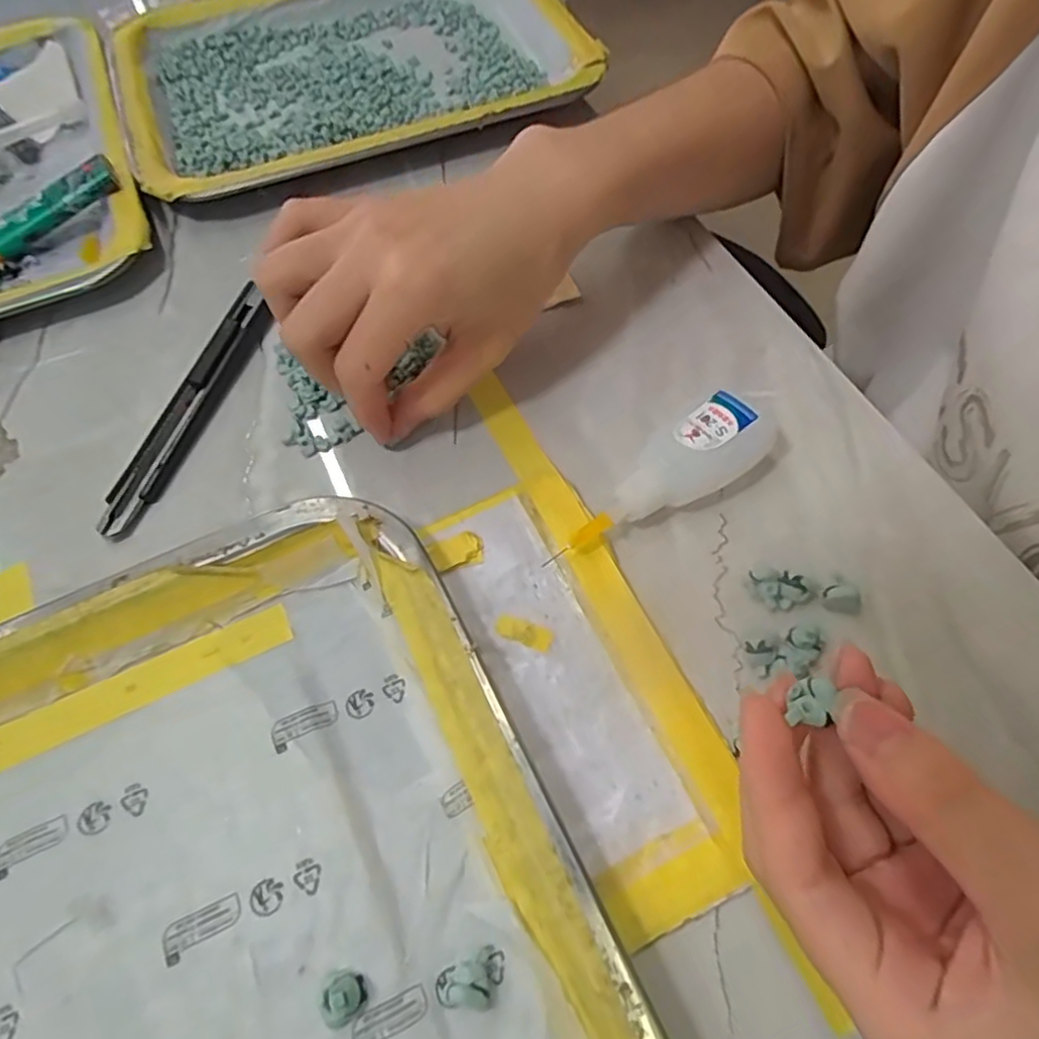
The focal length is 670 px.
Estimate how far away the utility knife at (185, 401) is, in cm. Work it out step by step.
Edges: (263, 298), (106, 538)
Real span across the view ≈ 12.4 cm
Apparent span = √((263 − 106)² + (538 − 298)²) = 287 px
Depth = focal length × real span / apparent span = 670 × 12.4 / 287 = 28.9 cm
